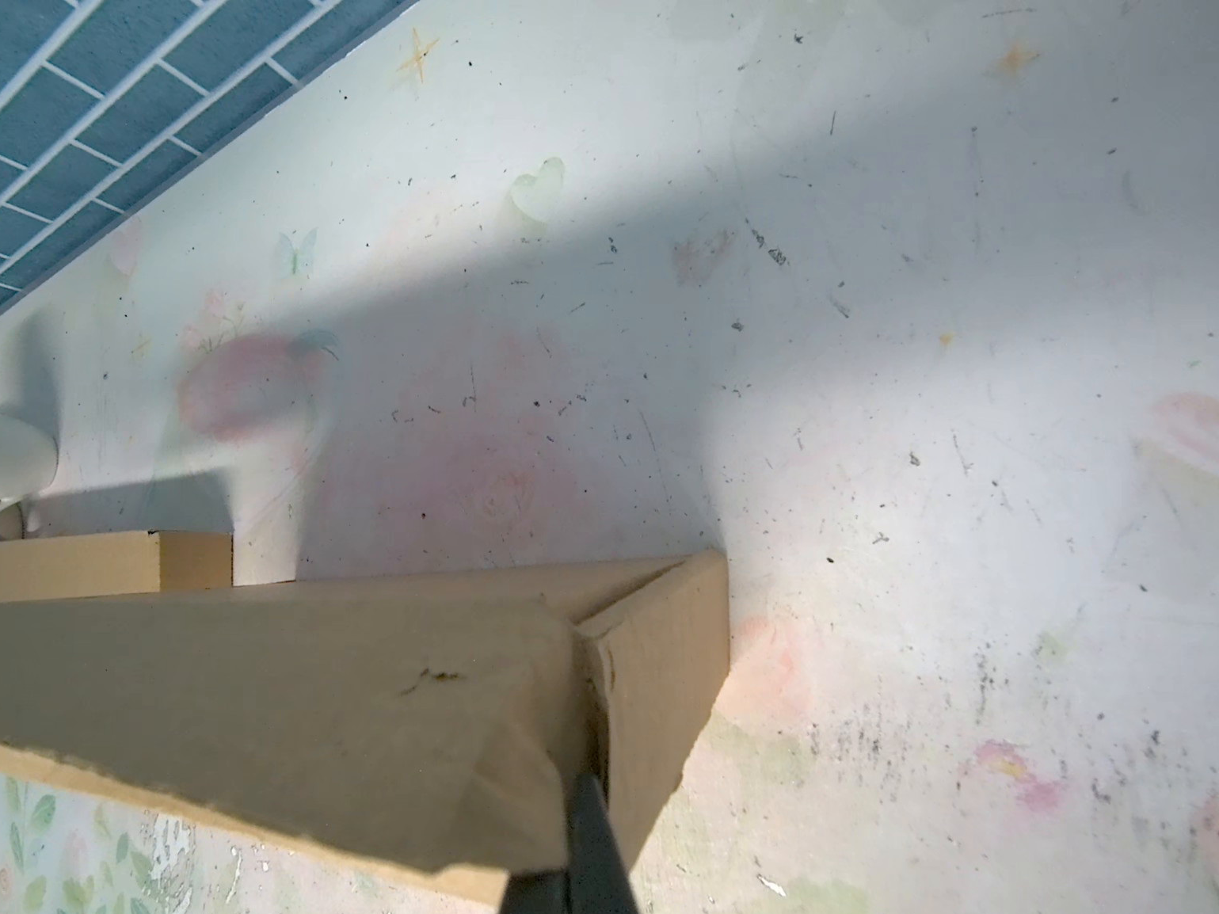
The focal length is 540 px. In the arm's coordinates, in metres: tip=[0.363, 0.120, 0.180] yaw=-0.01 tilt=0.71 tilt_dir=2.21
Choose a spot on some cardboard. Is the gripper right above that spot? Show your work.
Cardboard: at (127, 562)
Where the gripper would land: (715, 654)
Gap right in the image ≈ -0.389 m
Gap up in the image ≈ 0.030 m
Image right, in the arm's axes = (cos(yaw), sin(yaw)) = (cos(-0.01), sin(-0.01)) = (1.000, -0.010)
Image up, in the arm's axes = (-sin(yaw), cos(yaw)) = (0.010, 1.000)
Move = gap right × image right + gap up × image up = -0.389 × (1.000, -0.010) + 0.030 × (0.010, 1.000) = (-0.389, 0.034) m
Target = tip + move = (0.363, 0.120) + (-0.389, 0.034) = (-0.026, 0.154) m
Distance to move = √((-0.389)² + 0.034²) = 0.390 m
Lined up (within 0.02 m)? 0.390 ≥ 0.02, so no
